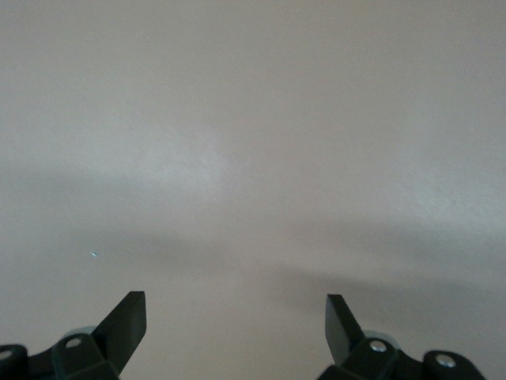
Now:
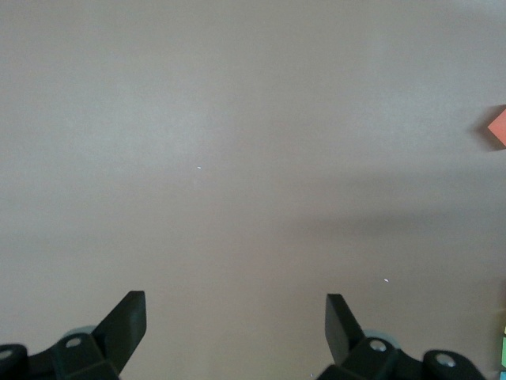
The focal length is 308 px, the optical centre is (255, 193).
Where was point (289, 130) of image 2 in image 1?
[250, 226]
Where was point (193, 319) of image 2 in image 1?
out of view
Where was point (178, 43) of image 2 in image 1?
[107, 59]
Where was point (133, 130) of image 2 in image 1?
[12, 173]
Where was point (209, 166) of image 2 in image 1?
[110, 256]
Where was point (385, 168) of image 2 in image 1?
[406, 329]
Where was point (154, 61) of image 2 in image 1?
[67, 78]
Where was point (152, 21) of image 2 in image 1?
[77, 21]
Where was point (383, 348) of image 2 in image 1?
on the gripper
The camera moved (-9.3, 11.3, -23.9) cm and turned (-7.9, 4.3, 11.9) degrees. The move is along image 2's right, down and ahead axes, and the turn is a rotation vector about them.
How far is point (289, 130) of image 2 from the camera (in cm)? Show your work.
In image 1: (250, 226)
Lens distortion: small
With the camera's turn undone = (250, 226) rotated by (7.9, -4.3, -11.9) degrees = (230, 186)
Disparity in x = 230 - 289 = -59 px
Pixels from centre = 230 - 255 = -25 px
Depth = (focal length · move right - pixels from centre · move ahead) / disparity = (308 · (-9.3) - (-25) · (-23.9)) / (-59) = (-2864.4 - 597.5) / (-59) = -3461.9 / (-59) = 58.7 cm
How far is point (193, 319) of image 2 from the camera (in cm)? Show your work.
In image 1: out of view, so can't triangulate
Depth ≈ 63.8 cm
